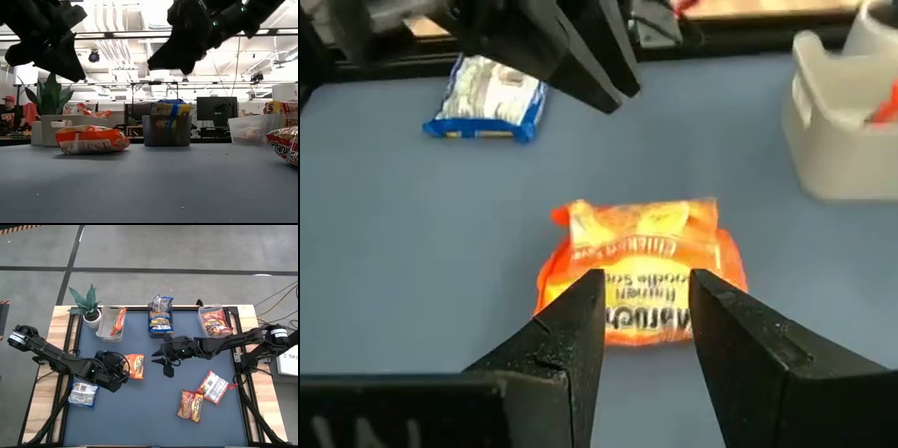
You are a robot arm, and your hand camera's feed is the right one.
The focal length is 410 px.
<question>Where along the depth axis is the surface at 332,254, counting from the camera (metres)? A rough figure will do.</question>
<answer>0.34 m.</answer>
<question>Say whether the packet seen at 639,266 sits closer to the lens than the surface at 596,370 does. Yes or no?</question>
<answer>No.</answer>
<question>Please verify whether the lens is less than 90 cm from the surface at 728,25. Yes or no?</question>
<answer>Yes.</answer>
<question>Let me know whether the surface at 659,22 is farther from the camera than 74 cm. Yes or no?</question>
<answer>No.</answer>
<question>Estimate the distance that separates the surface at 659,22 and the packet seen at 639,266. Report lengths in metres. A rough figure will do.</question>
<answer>0.36 m.</answer>
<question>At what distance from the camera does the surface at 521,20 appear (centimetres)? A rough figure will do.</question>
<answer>19 cm.</answer>
